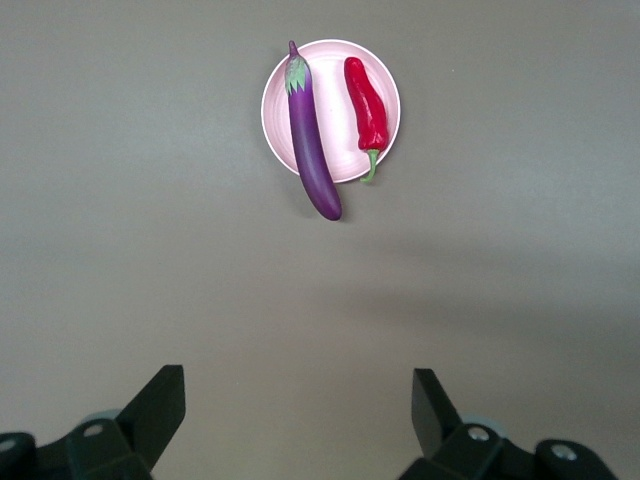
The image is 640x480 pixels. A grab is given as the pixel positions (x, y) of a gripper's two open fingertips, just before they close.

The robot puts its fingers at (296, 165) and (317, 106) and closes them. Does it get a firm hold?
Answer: No

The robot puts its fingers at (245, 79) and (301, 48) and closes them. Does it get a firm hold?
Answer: No

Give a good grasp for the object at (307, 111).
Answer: [[262, 142], [325, 137]]

